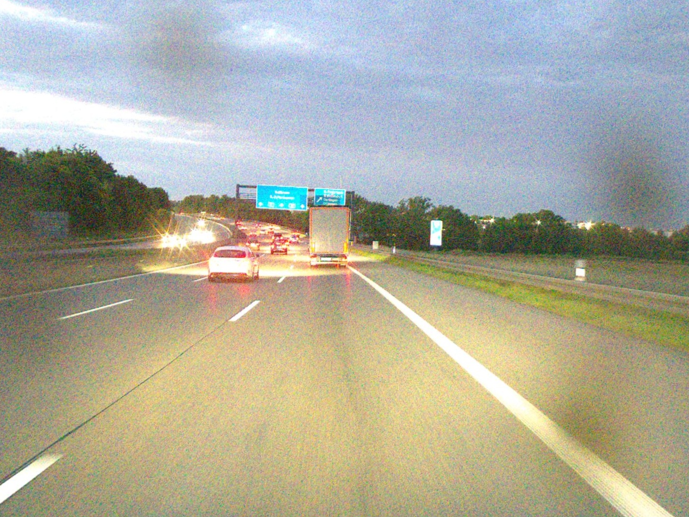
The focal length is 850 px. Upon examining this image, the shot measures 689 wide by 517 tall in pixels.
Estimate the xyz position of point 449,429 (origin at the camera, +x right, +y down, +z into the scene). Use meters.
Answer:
(0.90, 1.40, 7.30)

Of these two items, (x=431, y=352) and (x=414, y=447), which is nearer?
(x=414, y=447)

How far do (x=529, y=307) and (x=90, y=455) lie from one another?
17147mm

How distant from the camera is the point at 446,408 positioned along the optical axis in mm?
8166

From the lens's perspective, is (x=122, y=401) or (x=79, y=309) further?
(x=79, y=309)

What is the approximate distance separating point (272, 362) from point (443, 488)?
614cm

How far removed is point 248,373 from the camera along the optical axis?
1036cm

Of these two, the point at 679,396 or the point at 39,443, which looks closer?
the point at 39,443

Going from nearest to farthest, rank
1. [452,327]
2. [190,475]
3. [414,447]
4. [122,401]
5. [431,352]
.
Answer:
[190,475] → [414,447] → [122,401] → [431,352] → [452,327]

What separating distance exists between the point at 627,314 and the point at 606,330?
0.85m

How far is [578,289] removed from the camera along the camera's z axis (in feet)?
69.1

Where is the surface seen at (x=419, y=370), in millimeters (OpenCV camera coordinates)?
(951, 1349, 10802)

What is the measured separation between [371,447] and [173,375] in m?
4.14

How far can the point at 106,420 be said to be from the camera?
7492mm

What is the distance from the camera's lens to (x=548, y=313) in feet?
65.9

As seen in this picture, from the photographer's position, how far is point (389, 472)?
5873mm

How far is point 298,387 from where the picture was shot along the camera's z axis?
953 centimetres

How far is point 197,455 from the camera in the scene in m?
6.38

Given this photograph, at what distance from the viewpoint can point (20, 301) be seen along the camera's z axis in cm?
2335

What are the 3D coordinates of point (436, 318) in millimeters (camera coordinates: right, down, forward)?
(2003, 1232, 18503)

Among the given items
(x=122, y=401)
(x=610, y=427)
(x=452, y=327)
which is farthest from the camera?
(x=452, y=327)

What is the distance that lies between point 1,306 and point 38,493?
1710 cm

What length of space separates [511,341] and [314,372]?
4874 millimetres
